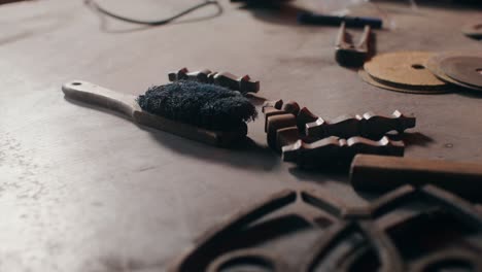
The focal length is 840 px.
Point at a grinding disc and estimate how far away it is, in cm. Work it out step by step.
Location: (394, 88)
Edges: (359, 76), (447, 92)
Size in the image = sqrt((447 - 359)^2 + (92 - 76)^2) = 89 px
Actual size ≈ 12.4 cm
Distance = focal length * actual size / size in the image = 840 * 12.4 / 89 = 117.0 cm
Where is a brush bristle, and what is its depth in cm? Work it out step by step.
Location: (199, 104)
Edges: (138, 97), (256, 112)
Size in the image = sqrt((256 - 138)^2 + (112 - 97)^2) = 119 px
Actual size ≈ 14.0 cm
Distance = focal length * actual size / size in the image = 840 * 14.0 / 119 = 98.8 cm
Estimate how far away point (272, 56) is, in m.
1.278
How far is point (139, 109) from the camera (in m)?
1.038
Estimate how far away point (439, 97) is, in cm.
111.0
